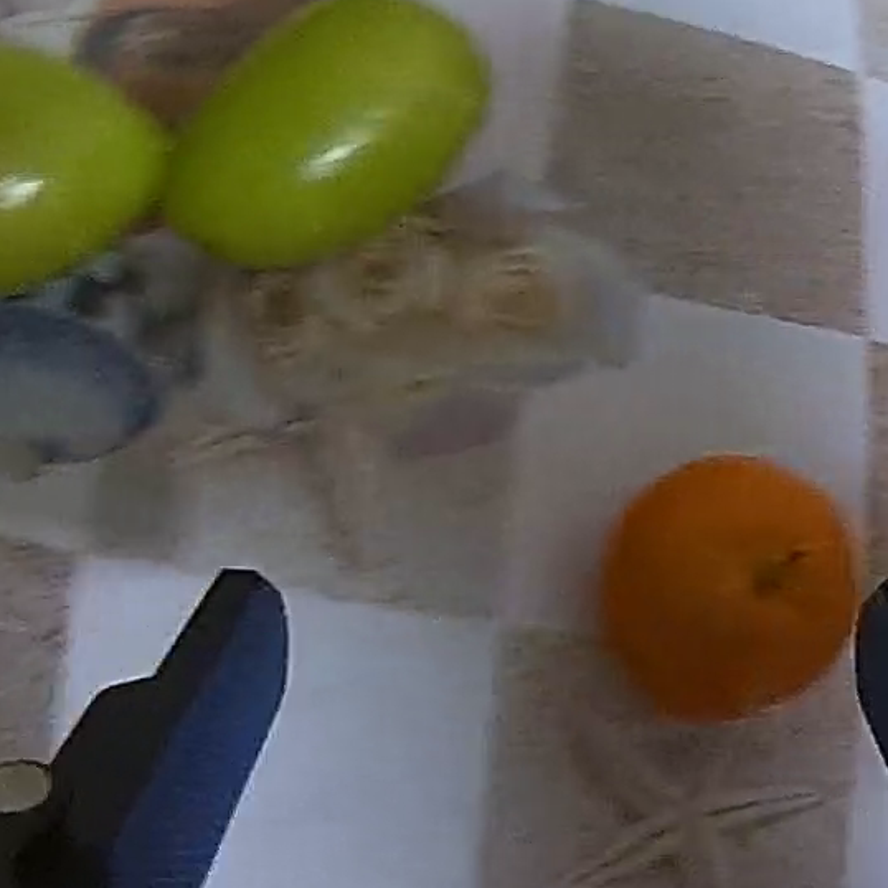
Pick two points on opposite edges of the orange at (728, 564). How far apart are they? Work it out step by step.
Physical span: about 3.8 cm
Edge pixels: (728, 456), (728, 718)
Span in the image = 718 - 456 = 262 px
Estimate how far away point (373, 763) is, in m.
0.139
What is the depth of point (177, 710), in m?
0.079
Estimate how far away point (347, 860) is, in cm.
13.3
